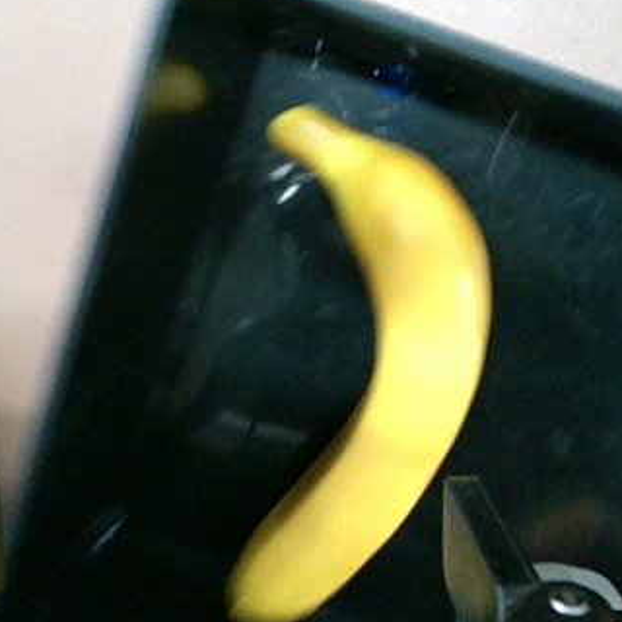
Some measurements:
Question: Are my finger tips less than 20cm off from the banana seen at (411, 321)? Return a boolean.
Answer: True

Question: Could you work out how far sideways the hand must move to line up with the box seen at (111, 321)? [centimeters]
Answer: Left 3.7cm

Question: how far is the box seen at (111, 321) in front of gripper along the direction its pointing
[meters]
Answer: 0.058m

